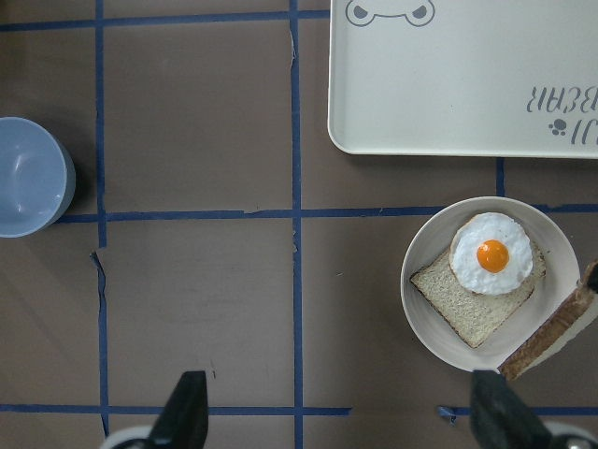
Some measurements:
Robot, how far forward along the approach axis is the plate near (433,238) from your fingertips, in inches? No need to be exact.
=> around 13 inches
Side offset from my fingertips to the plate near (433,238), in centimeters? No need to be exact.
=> 14 centimeters right
